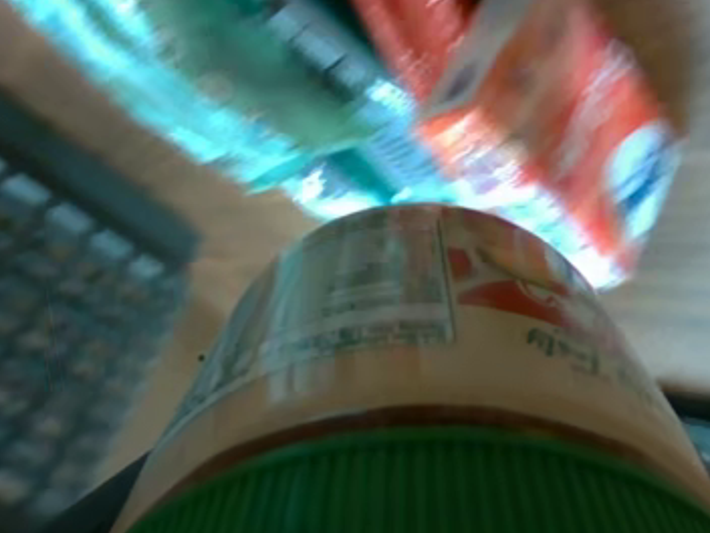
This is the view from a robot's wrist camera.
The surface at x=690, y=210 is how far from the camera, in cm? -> I'd say 21.6 centimetres.
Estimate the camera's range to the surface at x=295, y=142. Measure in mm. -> Close to 229 millimetres.
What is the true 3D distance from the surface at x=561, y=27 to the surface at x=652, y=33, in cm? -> Around 2.8 centimetres.
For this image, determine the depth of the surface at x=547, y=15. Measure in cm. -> Close to 15.0 centimetres.
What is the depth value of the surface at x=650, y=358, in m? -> It's roughly 0.345 metres from the lens.
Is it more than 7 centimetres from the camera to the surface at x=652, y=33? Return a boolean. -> True
